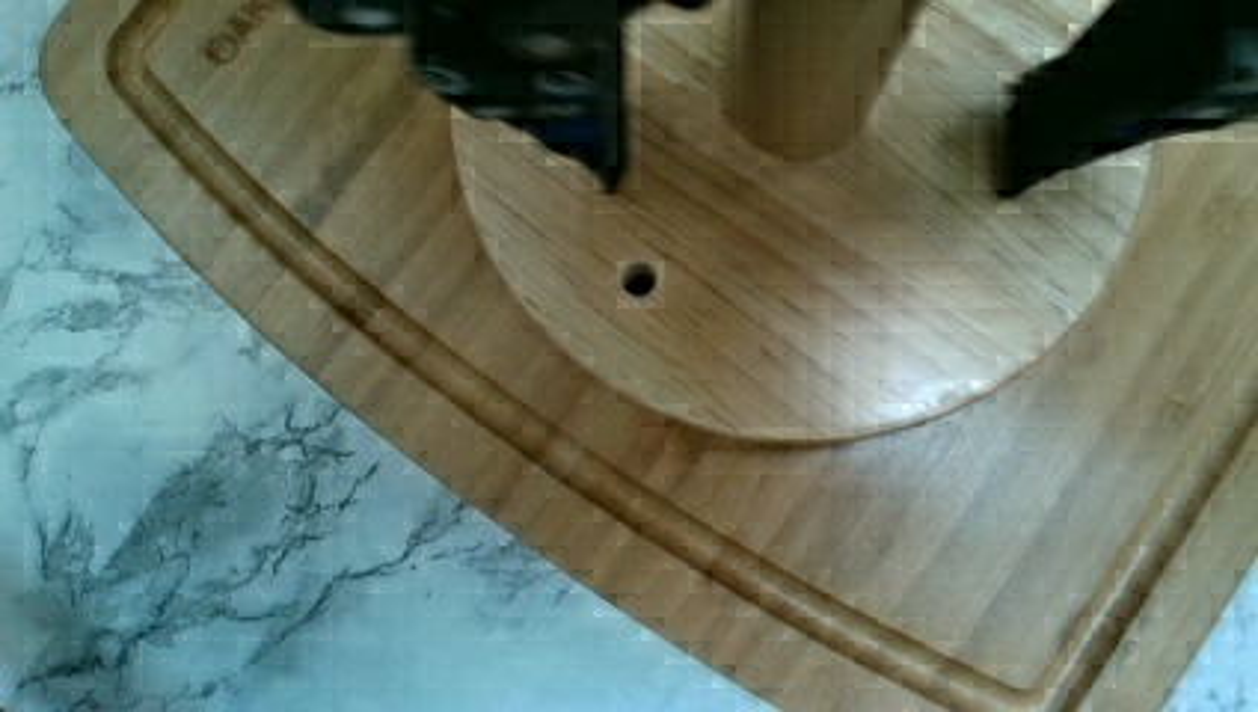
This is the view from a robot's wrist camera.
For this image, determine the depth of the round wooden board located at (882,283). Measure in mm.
181 millimetres
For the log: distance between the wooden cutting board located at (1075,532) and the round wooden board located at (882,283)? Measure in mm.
71 millimetres
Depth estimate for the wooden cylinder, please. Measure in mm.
154 millimetres
